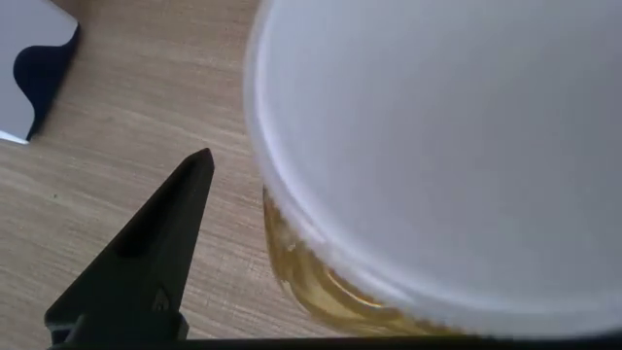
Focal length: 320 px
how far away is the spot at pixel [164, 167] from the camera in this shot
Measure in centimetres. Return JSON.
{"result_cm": 22.4}
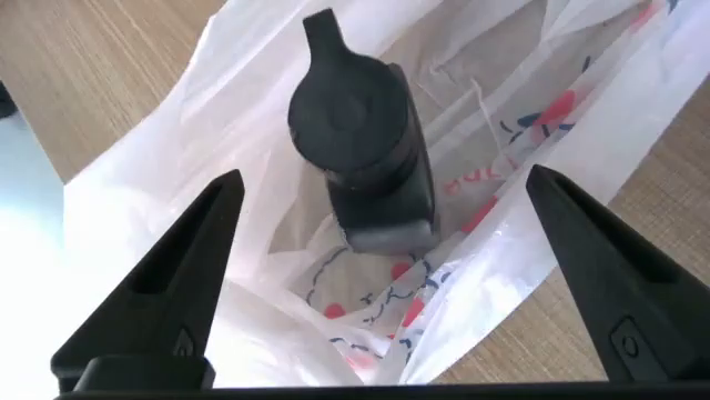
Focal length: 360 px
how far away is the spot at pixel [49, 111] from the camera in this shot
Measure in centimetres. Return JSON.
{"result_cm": 30.2}
